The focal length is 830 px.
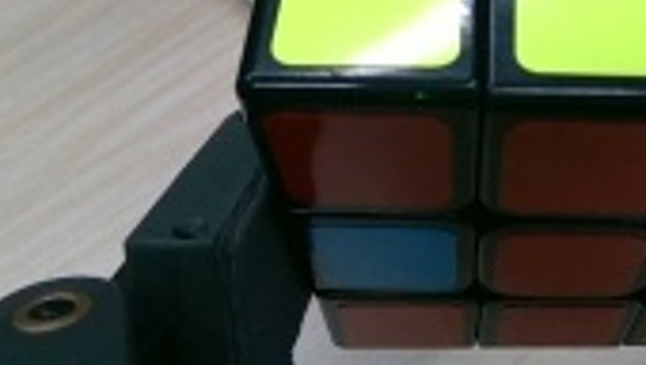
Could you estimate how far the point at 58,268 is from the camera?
213mm

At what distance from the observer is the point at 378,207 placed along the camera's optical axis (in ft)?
0.253

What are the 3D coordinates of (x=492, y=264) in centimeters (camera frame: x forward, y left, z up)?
(8.4, -1.7, -0.8)

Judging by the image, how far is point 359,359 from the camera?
0.186 meters

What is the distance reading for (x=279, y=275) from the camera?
8.3 cm

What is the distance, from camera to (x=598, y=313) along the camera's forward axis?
0.300ft

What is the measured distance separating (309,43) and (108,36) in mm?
202

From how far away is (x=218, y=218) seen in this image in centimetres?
7.4

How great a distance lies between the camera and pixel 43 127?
0.785ft

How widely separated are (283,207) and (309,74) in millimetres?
19

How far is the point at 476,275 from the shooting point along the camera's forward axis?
0.286ft

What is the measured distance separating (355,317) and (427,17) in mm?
45

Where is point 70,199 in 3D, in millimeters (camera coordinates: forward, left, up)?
(224, 62, -4)

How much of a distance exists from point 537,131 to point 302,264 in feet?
0.111

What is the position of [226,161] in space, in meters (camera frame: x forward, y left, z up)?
(0.084, 0.009, 0.002)

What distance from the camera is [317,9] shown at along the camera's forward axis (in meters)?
0.067
